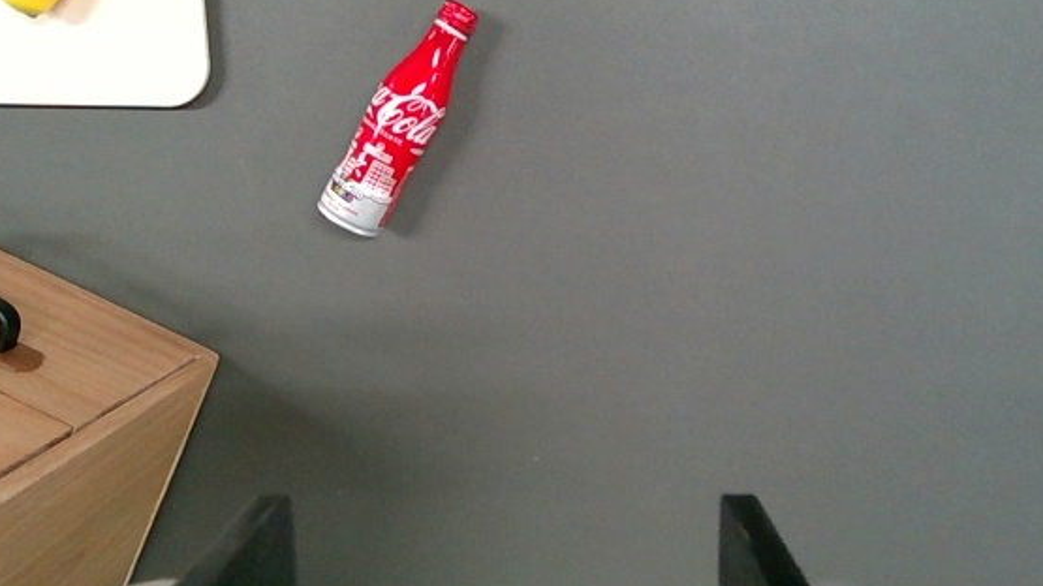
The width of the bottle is 4.9 cm.
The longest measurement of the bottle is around 18.4 cm.
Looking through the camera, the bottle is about 52.0 cm away.
